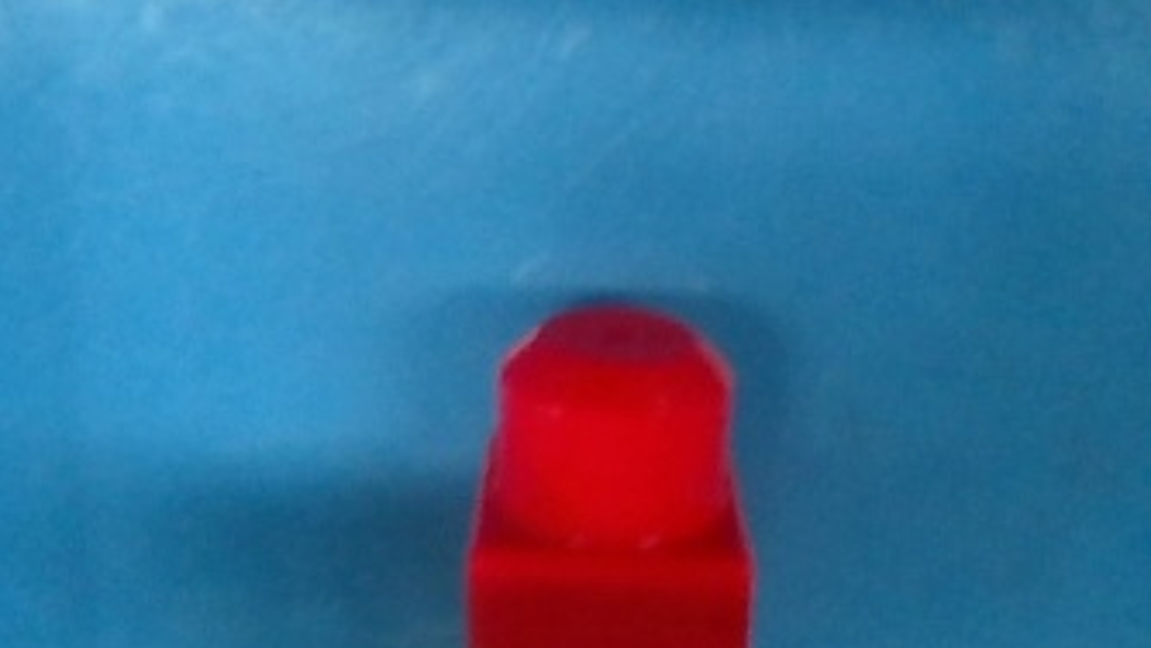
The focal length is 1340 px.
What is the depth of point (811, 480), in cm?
17.3
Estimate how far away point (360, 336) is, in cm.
16.6
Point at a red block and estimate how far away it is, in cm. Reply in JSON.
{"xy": [608, 618], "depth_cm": 14.2}
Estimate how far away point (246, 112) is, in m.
0.157
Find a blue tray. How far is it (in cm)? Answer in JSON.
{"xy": [8, 308], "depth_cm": 16.4}
